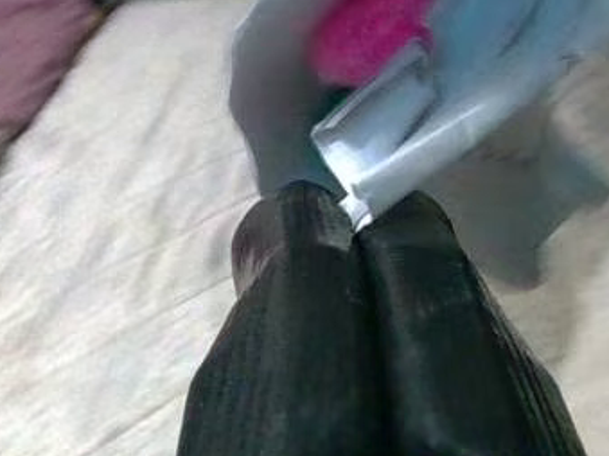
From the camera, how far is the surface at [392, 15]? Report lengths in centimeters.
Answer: 9.5cm.
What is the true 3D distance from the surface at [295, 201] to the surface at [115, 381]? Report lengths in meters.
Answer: 0.576m.
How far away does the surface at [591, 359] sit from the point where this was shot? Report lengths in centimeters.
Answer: 46.6cm.
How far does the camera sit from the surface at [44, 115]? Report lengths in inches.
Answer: 41.5in.
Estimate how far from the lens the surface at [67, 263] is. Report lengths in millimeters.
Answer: 767mm.
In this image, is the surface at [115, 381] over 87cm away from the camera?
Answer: No.
